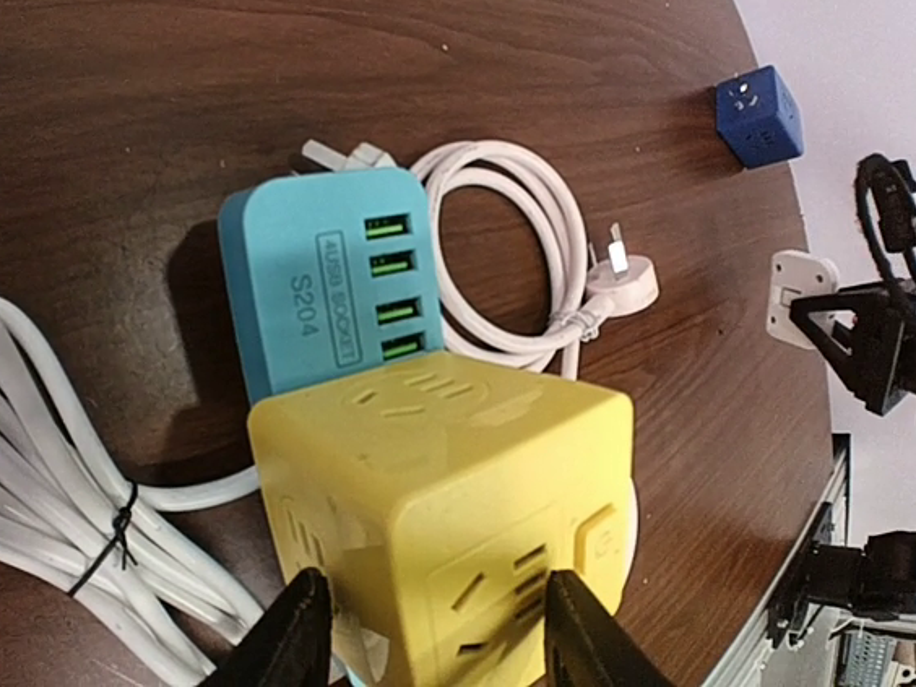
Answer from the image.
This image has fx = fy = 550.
[request] Which statement about distance from the camera is true: the yellow cube socket is nearer or the teal USB socket block near (328, 289) is nearer?
[reply] The yellow cube socket is nearer
[request] With focus locked on the yellow cube socket, does the teal USB socket block near (328, 289) sit in front of the focus or behind the focus?
[reply] Behind the focus
